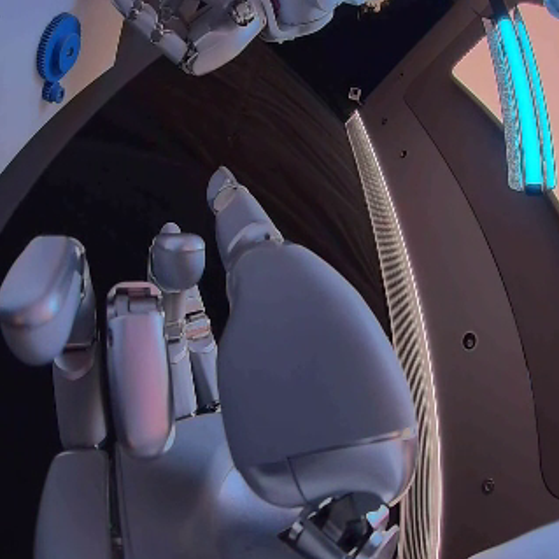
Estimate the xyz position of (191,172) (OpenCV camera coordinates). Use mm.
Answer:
(-322, -325, 802)

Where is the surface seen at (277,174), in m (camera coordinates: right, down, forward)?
(-0.001, -0.465, 1.255)

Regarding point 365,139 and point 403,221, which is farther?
point 365,139

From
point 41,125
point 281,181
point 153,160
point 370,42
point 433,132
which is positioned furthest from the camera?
point 370,42

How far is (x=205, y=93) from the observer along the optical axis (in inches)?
40.13

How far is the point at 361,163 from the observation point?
2.474 metres

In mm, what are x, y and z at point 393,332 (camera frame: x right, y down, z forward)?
(892, 324, 1727)

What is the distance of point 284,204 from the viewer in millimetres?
1214

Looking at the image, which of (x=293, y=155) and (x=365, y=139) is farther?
(x=365, y=139)

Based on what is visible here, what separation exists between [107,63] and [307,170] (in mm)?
1428

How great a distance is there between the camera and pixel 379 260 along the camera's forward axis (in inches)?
80.25

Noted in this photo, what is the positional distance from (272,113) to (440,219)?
1.402m

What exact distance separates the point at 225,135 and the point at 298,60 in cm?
196.9

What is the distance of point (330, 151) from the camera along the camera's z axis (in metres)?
2.020

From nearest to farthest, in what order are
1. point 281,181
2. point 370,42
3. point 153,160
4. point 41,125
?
point 41,125 → point 153,160 → point 281,181 → point 370,42

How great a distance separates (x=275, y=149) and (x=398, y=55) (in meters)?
2.277

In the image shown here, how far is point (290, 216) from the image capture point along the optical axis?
1.213 m

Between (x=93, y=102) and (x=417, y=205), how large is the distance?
7.035ft

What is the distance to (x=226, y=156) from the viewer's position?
98.6cm

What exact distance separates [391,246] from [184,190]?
5.870ft

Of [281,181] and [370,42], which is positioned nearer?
[281,181]

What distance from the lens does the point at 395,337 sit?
167.0 cm

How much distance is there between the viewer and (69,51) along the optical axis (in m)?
0.124
